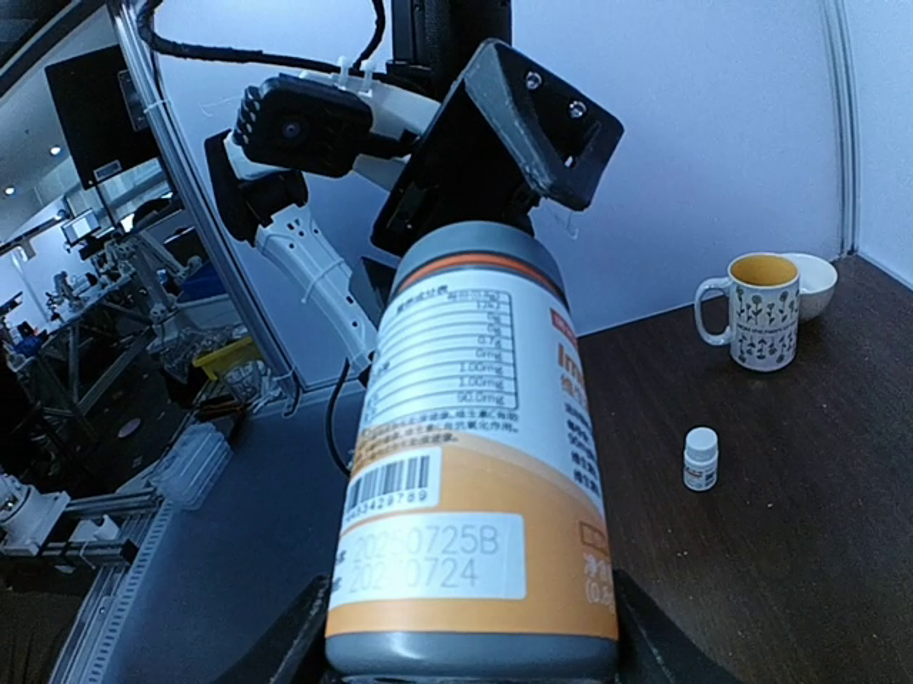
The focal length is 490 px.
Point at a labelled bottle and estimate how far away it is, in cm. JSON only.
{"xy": [474, 570], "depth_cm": 6.3}
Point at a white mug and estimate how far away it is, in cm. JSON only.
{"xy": [759, 334], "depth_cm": 47.5}
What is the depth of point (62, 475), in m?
2.18
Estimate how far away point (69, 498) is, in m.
0.67
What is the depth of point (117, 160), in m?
0.61
